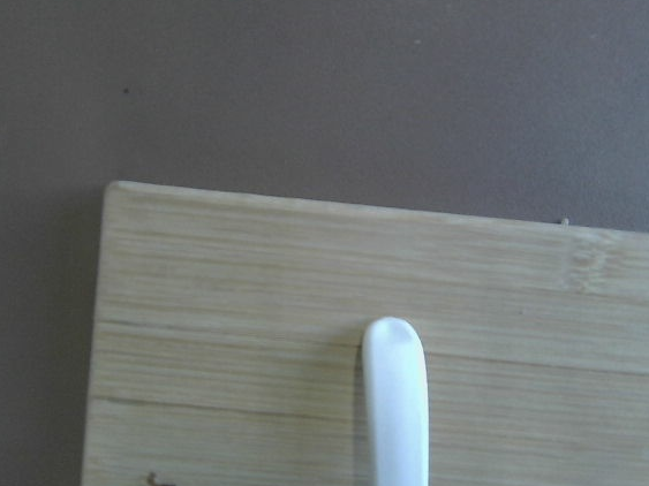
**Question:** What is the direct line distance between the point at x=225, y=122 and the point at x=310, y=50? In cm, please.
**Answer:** 3.6 centimetres

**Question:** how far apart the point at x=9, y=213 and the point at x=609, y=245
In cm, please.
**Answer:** 18.7 centimetres

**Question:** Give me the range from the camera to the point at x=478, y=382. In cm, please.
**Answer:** 15.7 centimetres

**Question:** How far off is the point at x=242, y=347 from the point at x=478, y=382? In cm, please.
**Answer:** 7.1 centimetres

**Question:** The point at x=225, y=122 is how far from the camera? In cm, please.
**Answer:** 17.2 centimetres

